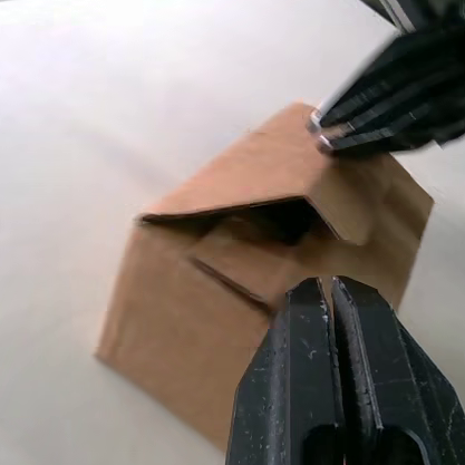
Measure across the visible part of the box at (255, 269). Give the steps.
True size ≈ 11.2 cm
Opposite edges: (128, 377), (390, 157)
Size in the image = √((390 − 128)² + (377 − 157)²) = 342 px
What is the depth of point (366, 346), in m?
0.067
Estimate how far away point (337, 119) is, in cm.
12.0
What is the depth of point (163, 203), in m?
0.117
